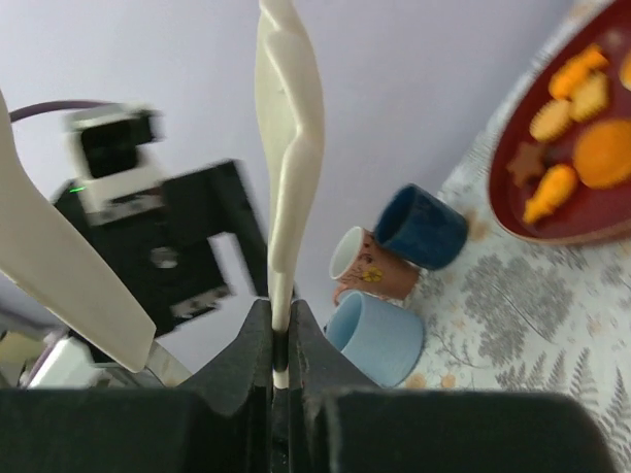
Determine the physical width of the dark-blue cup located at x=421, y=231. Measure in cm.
11.3

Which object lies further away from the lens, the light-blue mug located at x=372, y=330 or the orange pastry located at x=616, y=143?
light-blue mug

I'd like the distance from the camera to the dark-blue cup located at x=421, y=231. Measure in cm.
53.5

